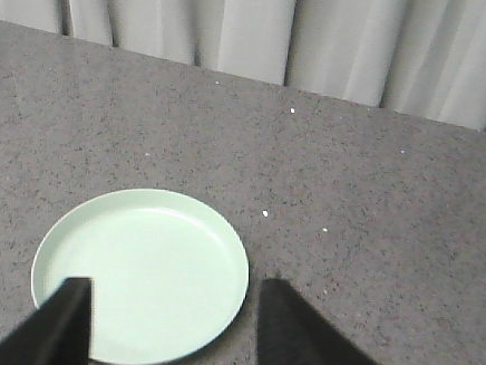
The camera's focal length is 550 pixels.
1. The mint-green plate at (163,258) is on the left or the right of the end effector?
Left.
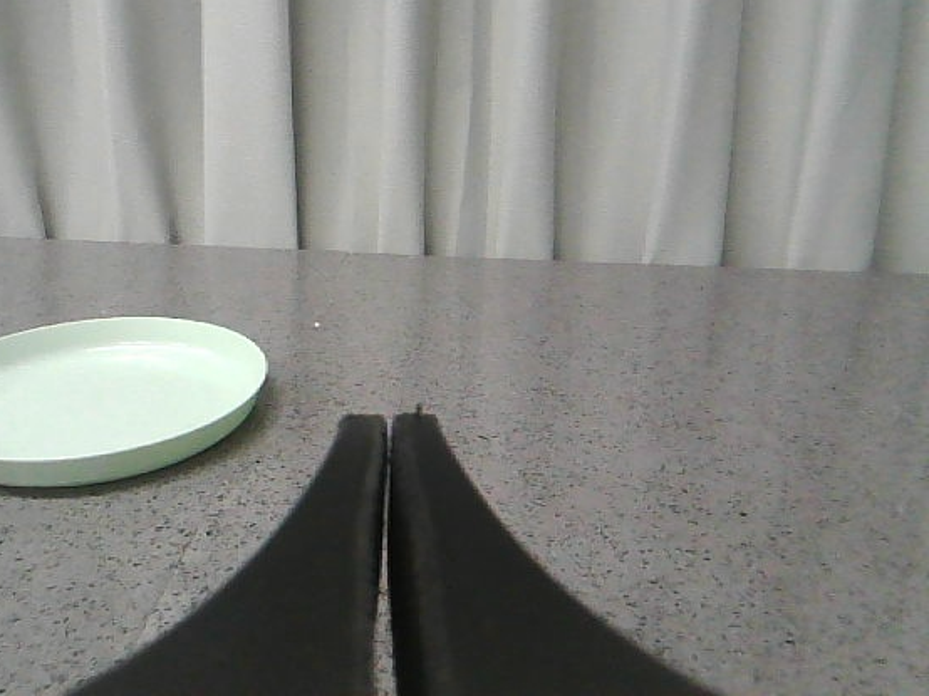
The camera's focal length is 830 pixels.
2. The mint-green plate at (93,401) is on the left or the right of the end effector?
Left.
